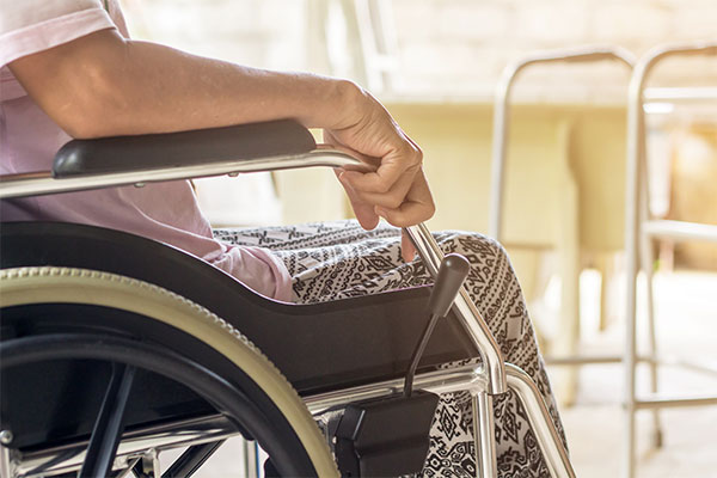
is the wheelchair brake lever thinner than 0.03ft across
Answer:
nope
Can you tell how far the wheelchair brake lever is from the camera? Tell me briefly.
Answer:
Estimated at 4.5ft.
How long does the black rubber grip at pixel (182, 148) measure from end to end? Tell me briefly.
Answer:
0.8ft or so.
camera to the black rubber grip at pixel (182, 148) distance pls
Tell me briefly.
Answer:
Its depth is about 4.2ft.
